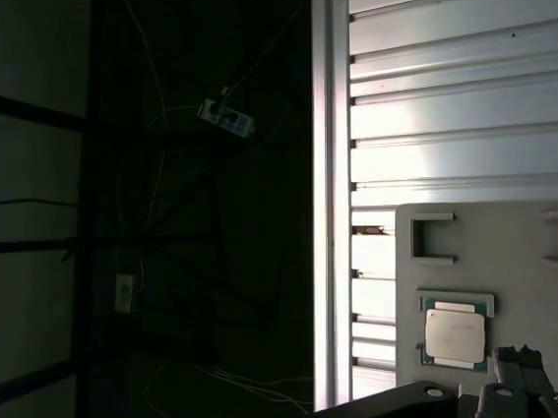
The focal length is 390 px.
1. Estimate, in the real 3D scene, the distance from the spot at (117, 316) to the spot at (518, 240).
About 63.7 inches apart.
2. Tell me the distance between the camera and the cpu at (456, 336).
About 11.6 inches.
3. Please tell me the depth of the tray at (506, 255) as seen from the camera.
That's 11.3 inches.
4. Taking depth into account, what's the distance between the cpu at (456, 336) and the tray at (506, 255)?
I get 2.9 inches.
